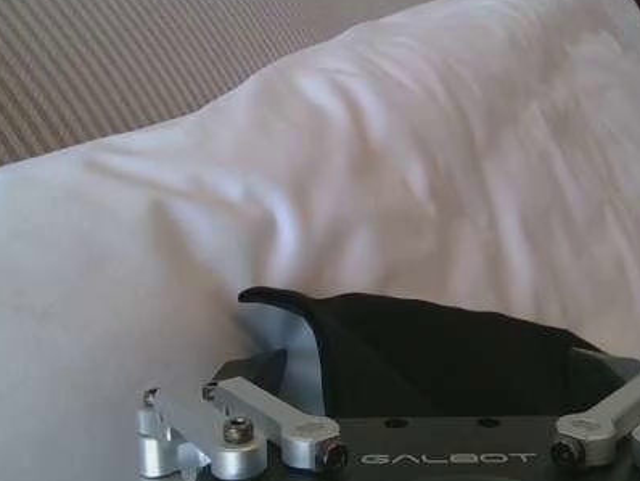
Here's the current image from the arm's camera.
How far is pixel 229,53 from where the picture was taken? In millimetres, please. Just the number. 558
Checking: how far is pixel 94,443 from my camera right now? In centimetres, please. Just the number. 16.3
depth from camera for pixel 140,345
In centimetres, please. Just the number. 17.9
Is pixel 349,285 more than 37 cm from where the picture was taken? no
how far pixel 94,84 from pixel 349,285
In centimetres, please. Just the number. 28.8
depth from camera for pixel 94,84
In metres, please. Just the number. 0.440
